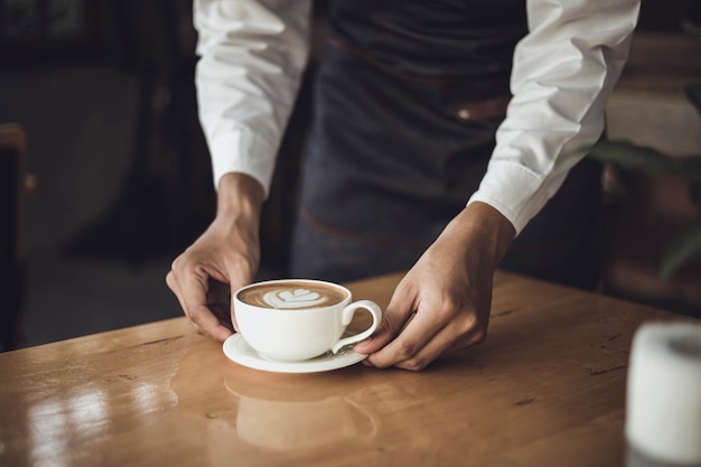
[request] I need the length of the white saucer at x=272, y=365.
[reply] 4.8 in
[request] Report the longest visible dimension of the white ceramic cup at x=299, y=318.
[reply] 4.9 in
